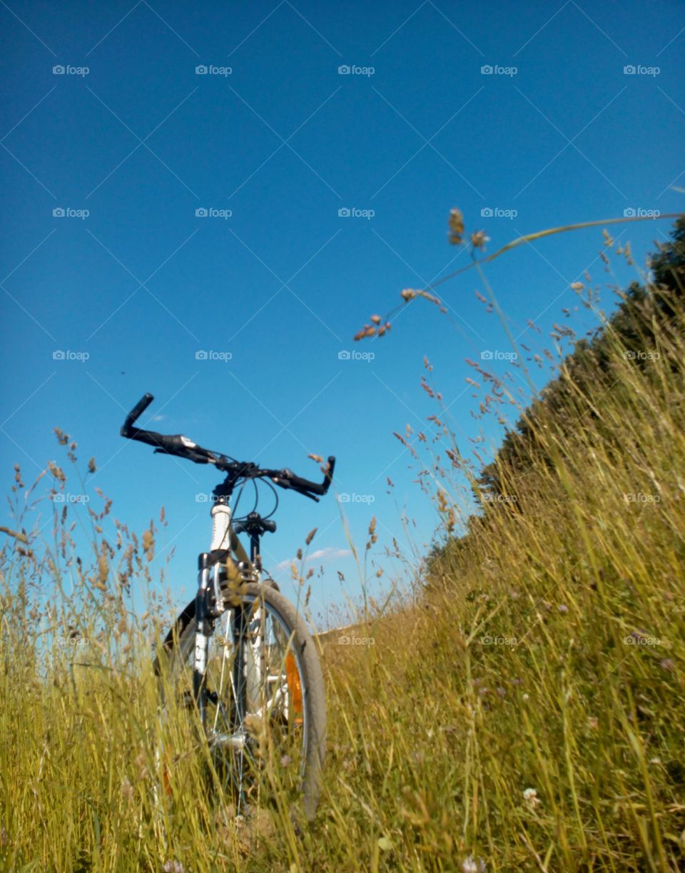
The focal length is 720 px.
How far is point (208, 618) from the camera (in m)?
1.975
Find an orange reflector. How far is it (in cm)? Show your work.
Pixel: (295, 687)
Opposite edges: (289, 652), (299, 724)
Apparent size = sqrt((299 - 289)^2 + (724 - 652)^2) = 73 px
Actual size: about 17.4 cm
Distance = focal length * actual size / apparent size = 720 * 17.4 / 73 = 171.6 cm
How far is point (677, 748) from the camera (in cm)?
112.0
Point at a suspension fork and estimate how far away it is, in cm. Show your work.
Pixel: (202, 632)
Opposite edges: (202, 723), (205, 552)
Apparent size = sqrt((205 - 202)^2 + (723 - 552)^2) = 171 px
Actual size: about 46.5 cm
Distance = focal length * actual size / apparent size = 720 * 46.5 / 171 = 195.8 cm
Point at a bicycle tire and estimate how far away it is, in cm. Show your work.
Pixel: (307, 675)
Opposite edges: (194, 603), (318, 799)
Apparent size = sqrt((318 - 194)^2 + (799 - 603)^2) = 232 px
Actual size: about 54.2 cm
Distance = focal length * actual size / apparent size = 720 * 54.2 / 232 = 168.2 cm
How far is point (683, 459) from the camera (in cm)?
149.8
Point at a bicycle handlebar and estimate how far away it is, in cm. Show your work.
Pixel: (220, 459)
Opposite edges: (123, 424), (327, 491)
Apparent size = sqrt((327 - 123)^2 + (491 - 424)^2) = 215 px
Actual size: about 62.3 cm
Distance = focal length * actual size / apparent size = 720 * 62.3 / 215 = 208.6 cm
